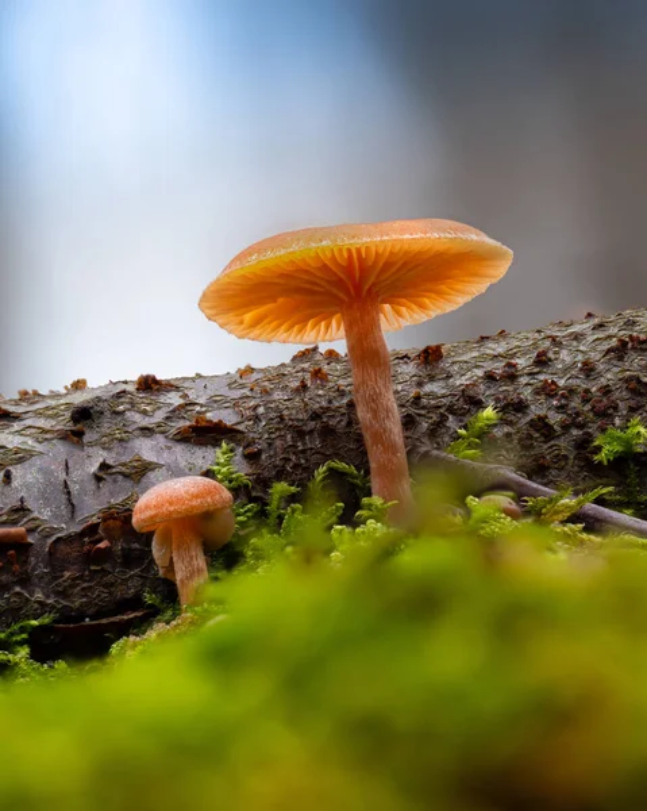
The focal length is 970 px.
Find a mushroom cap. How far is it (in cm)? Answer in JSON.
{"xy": [351, 271], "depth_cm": 10.7}
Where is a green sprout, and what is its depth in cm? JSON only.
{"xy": [474, 434], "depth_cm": 11.3}
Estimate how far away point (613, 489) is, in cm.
10.6
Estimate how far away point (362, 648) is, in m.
0.047
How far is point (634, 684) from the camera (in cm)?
4.5
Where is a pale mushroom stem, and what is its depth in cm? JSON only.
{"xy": [377, 406], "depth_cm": 10.7}
